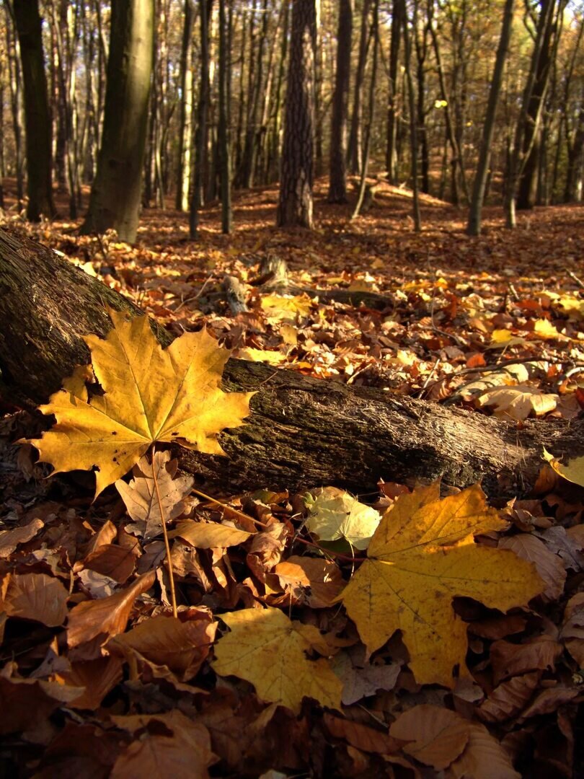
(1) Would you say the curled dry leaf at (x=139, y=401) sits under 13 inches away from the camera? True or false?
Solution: false
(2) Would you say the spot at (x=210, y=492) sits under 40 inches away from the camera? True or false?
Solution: true
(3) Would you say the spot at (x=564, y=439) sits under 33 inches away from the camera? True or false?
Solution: true
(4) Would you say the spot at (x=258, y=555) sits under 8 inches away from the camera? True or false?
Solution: false
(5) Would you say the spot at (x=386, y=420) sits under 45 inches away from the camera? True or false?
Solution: true
